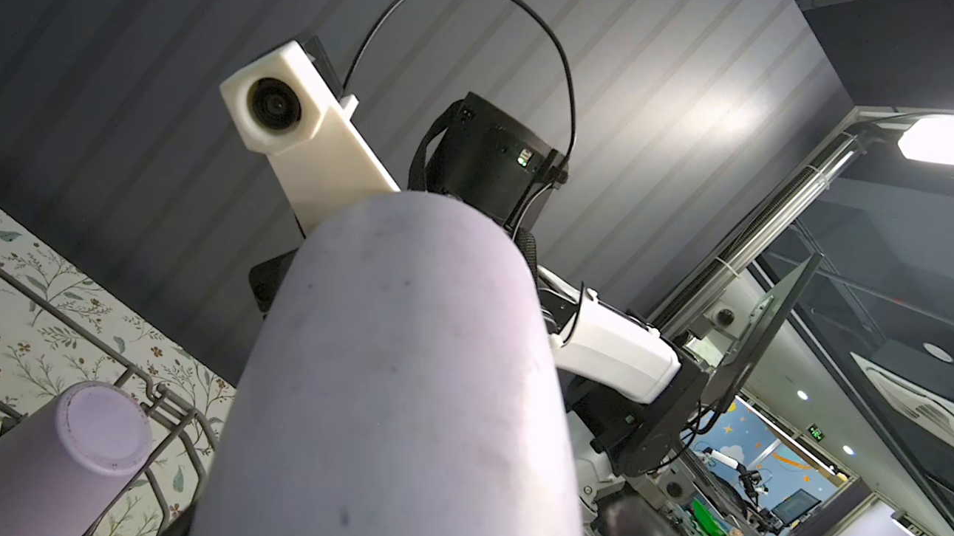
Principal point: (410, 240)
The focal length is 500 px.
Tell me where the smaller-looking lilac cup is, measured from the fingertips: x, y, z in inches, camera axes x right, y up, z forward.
-8.2, -3.0, 6.7

